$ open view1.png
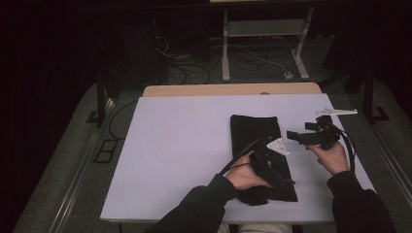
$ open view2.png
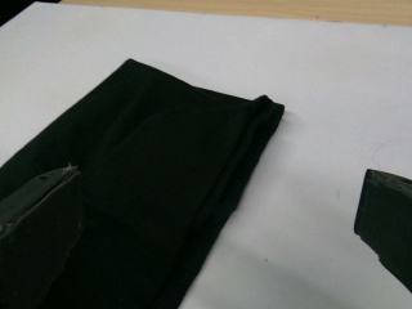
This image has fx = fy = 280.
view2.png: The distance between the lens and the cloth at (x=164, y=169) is 21.2 centimetres.
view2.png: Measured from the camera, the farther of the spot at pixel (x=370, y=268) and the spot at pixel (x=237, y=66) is the spot at pixel (x=237, y=66).
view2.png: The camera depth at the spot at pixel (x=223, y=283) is 15.8 centimetres.
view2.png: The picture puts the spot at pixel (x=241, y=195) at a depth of 18.8 centimetres.
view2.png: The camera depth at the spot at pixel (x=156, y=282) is 16.3 centimetres.
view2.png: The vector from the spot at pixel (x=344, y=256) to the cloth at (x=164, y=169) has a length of 12.8 centimetres.
